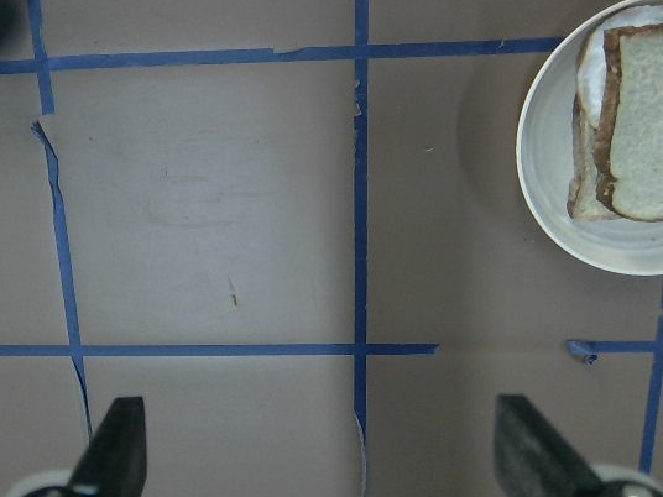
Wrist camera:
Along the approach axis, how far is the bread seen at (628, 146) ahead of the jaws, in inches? ~9.2 inches
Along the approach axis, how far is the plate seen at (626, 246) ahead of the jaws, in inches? ~11.0 inches
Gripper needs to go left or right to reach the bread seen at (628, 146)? right
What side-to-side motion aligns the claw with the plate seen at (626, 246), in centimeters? 26.1 centimeters to the right
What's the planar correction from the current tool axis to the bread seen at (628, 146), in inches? 9.1 inches to the right / 2.9 inches up
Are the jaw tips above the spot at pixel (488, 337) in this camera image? no
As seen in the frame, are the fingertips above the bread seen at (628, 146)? no
